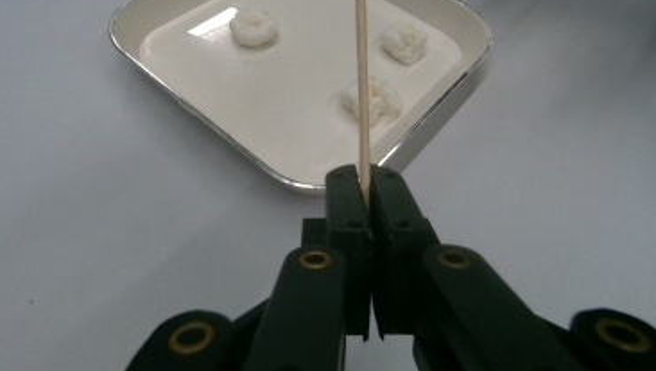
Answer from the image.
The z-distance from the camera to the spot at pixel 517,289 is 14.8 centimeters.
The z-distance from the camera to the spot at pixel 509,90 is 20.5 centimeters.
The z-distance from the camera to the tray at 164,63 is 18.7 centimeters.
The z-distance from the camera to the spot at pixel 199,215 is 15.0 centimeters.
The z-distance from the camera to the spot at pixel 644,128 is 20.0 centimeters.
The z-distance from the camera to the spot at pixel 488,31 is 19.9 centimeters.
